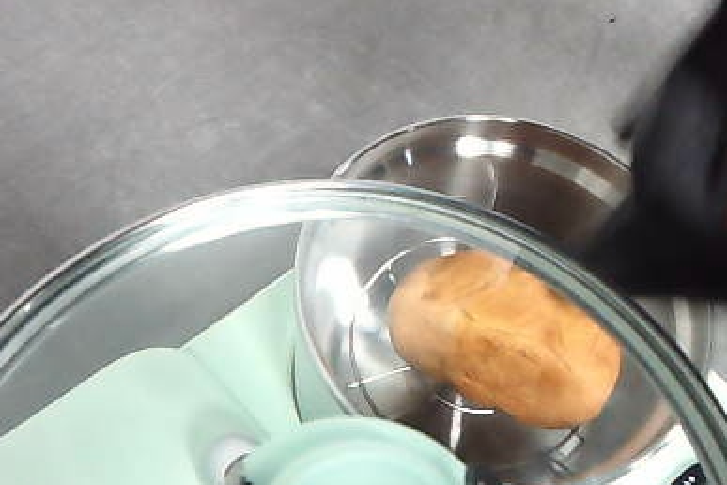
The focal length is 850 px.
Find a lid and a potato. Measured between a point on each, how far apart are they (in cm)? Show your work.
Lid: at (102, 410), depth ≈ 34.3 cm
Potato: at (478, 324), depth ≈ 31.5 cm
Offset in the image plane ≈ 15.1 cm
Depth offset = 34.3 − 31.5 = 2.8 cm
Straight-line distance = √(offset in the image plane² + depth offset²) = √(15.1² + 2.8²) = 15.4 cm
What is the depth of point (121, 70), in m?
0.519
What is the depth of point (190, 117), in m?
0.508
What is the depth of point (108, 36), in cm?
53.1
